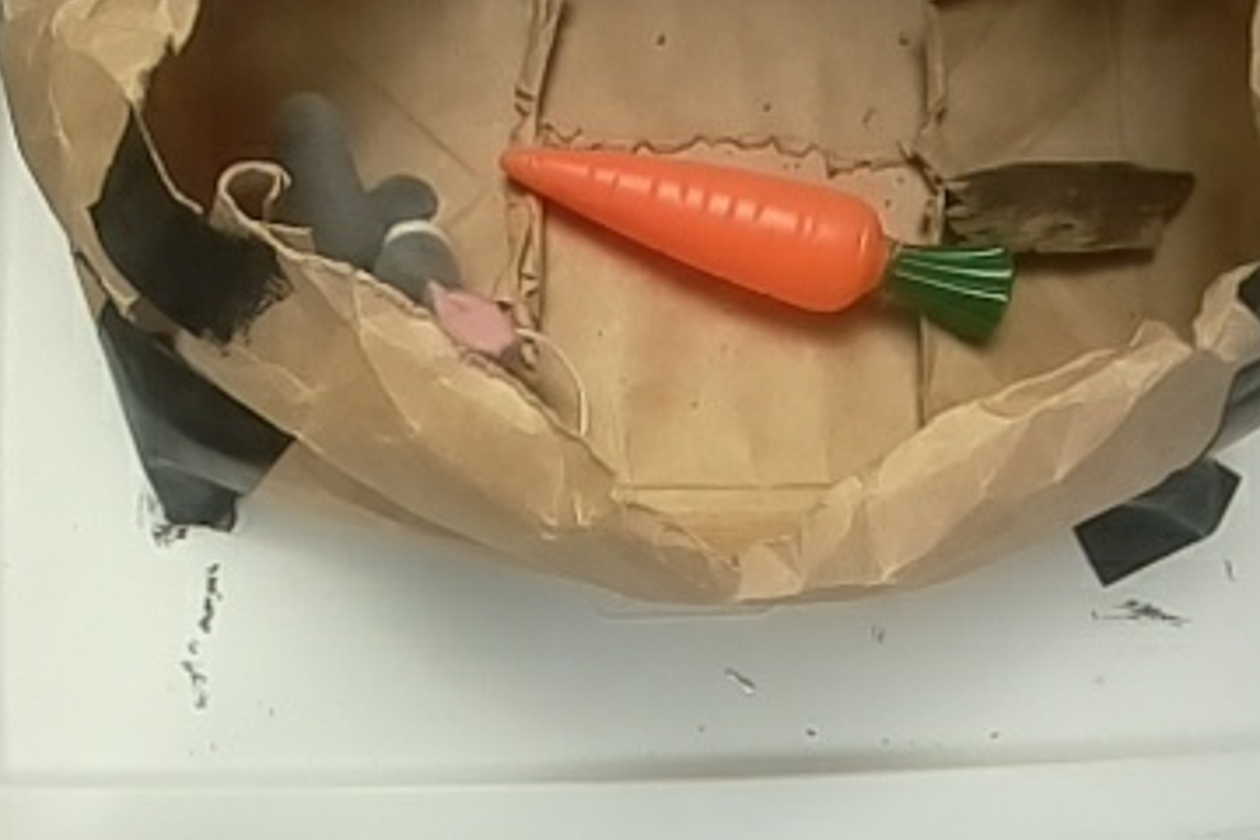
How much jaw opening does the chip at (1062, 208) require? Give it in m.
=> 0.02
